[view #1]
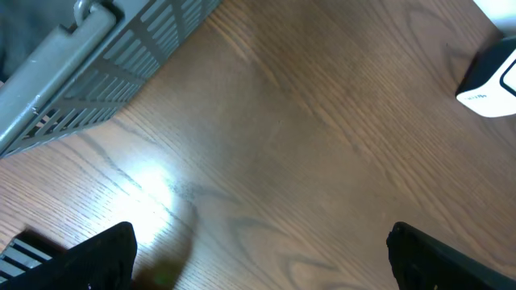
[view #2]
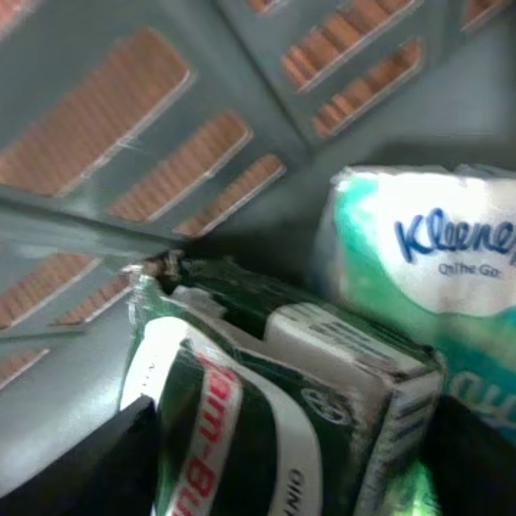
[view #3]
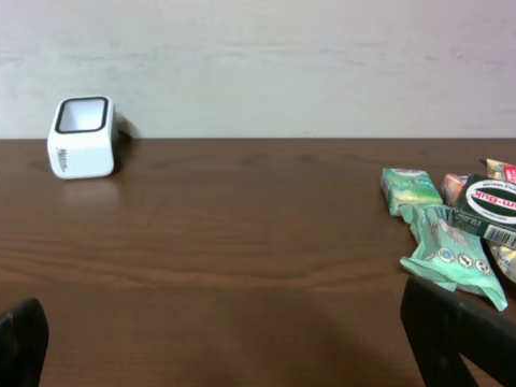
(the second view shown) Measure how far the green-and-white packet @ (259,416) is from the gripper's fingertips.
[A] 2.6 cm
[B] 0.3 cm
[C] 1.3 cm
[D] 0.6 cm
A

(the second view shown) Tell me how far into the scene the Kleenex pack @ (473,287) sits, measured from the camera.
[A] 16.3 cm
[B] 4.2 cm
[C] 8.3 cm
C

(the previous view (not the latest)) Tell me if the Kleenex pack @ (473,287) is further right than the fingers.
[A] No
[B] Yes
B

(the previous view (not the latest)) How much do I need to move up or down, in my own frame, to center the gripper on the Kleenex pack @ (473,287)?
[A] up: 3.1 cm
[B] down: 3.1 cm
A

